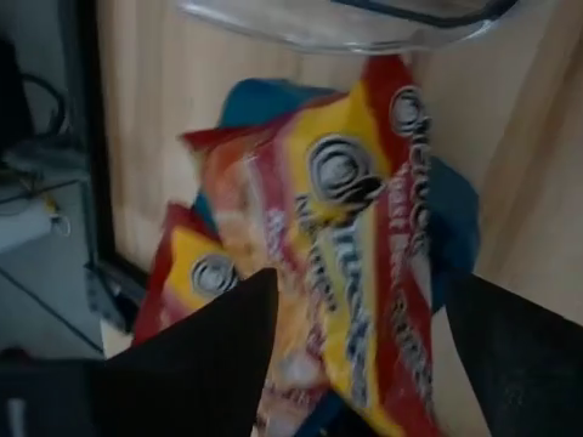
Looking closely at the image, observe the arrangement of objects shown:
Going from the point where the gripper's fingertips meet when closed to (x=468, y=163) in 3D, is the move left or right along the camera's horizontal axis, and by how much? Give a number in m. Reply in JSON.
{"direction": "right", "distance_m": 0.064}

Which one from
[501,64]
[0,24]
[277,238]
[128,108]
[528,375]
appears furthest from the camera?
[0,24]

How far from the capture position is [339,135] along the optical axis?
11.5cm

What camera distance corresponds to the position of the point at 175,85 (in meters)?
0.280

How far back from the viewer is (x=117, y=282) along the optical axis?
1.263 ft

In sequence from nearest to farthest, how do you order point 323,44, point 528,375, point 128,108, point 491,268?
point 528,375, point 323,44, point 491,268, point 128,108

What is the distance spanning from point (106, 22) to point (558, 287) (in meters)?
0.337

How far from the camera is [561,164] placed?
0.526ft

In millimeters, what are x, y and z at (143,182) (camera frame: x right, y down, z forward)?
(-120, -29, 338)

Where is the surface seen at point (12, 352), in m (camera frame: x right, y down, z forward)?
(-2.320, 1.128, 3.526)

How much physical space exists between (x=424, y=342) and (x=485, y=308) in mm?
50

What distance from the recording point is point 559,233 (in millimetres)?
169

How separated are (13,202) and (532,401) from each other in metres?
2.632

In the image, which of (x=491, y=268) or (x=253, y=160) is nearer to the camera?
(x=253, y=160)

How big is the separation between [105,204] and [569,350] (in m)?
0.375

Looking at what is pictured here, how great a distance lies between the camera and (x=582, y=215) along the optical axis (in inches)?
6.36

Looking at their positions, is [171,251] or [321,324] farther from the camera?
[171,251]

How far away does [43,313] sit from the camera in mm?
2859

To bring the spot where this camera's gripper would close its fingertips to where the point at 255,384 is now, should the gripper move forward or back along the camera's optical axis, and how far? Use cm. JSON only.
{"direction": "back", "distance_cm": 2.2}

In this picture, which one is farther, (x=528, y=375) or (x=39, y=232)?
(x=39, y=232)

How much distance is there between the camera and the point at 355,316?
4.63 inches

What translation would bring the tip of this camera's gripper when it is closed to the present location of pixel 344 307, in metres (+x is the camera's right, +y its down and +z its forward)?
(-0.006, 0.007, 0.012)

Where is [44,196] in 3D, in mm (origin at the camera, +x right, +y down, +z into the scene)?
(-1355, -123, 2317)

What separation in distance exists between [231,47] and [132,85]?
0.337ft

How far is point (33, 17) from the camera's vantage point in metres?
1.708

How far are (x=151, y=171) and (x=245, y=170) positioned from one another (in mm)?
212

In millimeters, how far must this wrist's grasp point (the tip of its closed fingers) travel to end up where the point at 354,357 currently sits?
27
